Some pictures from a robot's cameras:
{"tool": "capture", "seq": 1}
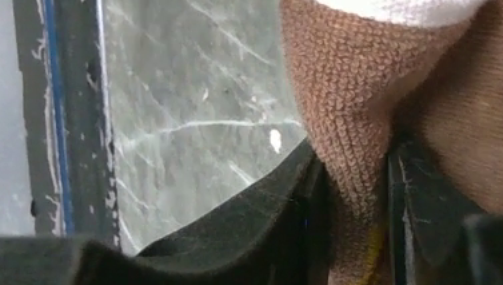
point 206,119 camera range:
253 mm
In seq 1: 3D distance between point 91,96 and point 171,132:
82 mm
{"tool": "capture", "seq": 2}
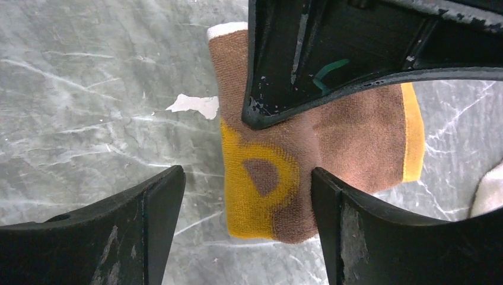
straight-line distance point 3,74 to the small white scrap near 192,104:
97 mm
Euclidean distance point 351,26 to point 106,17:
139 mm
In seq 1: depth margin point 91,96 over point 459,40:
213 mm
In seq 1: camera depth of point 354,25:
109 mm
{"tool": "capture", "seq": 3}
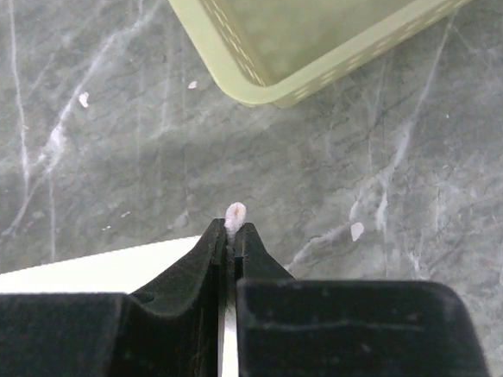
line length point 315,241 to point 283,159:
53 mm
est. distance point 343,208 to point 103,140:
161 mm
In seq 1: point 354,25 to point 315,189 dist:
32 mm
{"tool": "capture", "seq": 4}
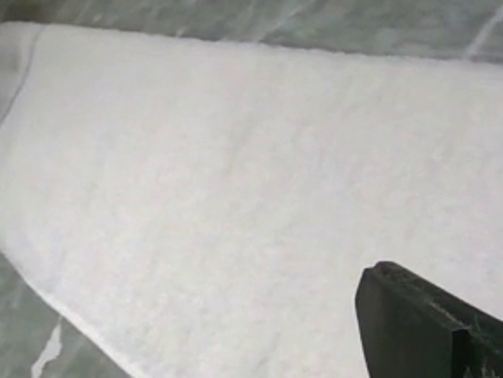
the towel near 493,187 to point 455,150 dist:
20 mm
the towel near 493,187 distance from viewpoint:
255 mm
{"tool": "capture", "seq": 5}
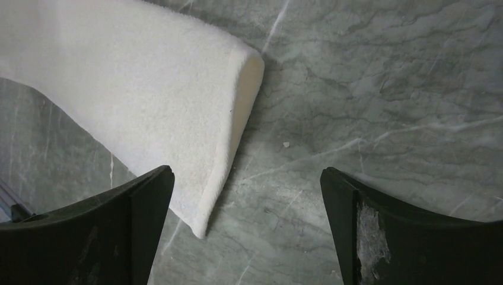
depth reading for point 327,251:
163 mm
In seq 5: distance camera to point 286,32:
162 mm
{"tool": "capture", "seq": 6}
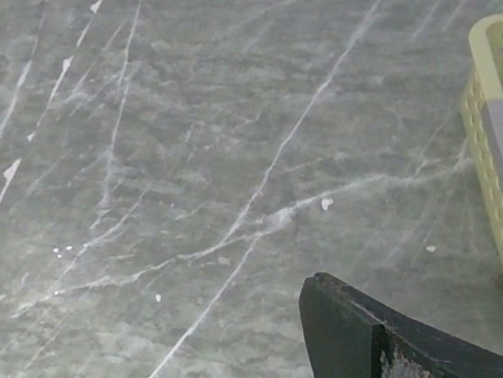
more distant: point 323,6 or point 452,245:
point 323,6
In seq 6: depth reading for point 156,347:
385 mm
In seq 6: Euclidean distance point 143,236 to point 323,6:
264 mm
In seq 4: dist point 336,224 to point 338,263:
16 mm
